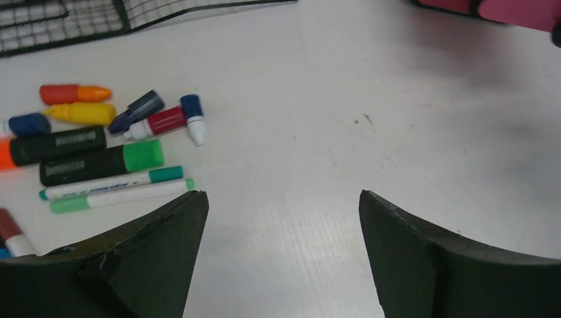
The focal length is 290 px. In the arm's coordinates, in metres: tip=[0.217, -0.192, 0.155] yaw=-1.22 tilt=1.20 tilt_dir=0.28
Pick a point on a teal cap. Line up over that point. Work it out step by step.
Teal cap: pixel (162, 175)
Spot straight below the gripper: (256, 225)
Offset right in the picture ≈ -0.091 m
Offset up in the picture ≈ 0.042 m
Picture right, in the arm's axes = (cos(yaw), sin(yaw)) = (cos(-1.22), sin(-1.22)) = (0.344, -0.939)
Picture up, in the arm's axes = (-sin(yaw), cos(yaw)) = (0.939, 0.344)
Move = offset right × picture right + offset up × picture up = -0.091 × (0.344, -0.939) + 0.042 × (0.939, 0.344) = (0.008, 0.100) m
Goal = tip + move = (0.217, -0.192) + (0.008, 0.100) = (0.225, -0.092) m
Distance to move = √(0.008² + 0.100²) = 0.100 m
Lined up already (within 0.02 m)? 0.100 ≥ 0.02, so no
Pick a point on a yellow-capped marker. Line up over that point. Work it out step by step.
Yellow-capped marker: pixel (81, 112)
Spot straight below the gripper: (256, 225)
Offset right in the picture ≈ -0.171 m
Offset up in the picture ≈ 0.097 m
Picture right, in the arm's axes = (cos(yaw), sin(yaw)) = (cos(-1.22), sin(-1.22)) = (0.344, -0.939)
Picture up, in the arm's axes = (-sin(yaw), cos(yaw)) = (0.939, 0.344)
Move = offset right × picture right + offset up × picture up = -0.171 × (0.344, -0.939) + 0.097 × (0.939, 0.344) = (0.032, 0.194) m
Goal = tip + move = (0.217, -0.192) + (0.032, 0.194) = (0.249, 0.002) m
Distance to move = √(0.032² + 0.194²) = 0.197 m
Lined up already (within 0.02 m)? 0.197 ≥ 0.02, so no
